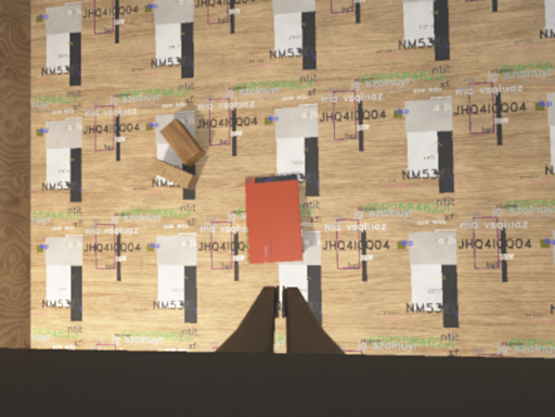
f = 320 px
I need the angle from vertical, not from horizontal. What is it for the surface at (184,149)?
90°
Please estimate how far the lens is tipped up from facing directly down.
7°
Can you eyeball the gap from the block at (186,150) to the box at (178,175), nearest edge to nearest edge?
0.4 inches
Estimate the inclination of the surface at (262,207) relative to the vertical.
80°
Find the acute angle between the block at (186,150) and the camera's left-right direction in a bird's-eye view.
52°
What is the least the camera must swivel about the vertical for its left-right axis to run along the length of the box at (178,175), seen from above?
25°
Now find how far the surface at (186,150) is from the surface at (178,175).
1.5 inches
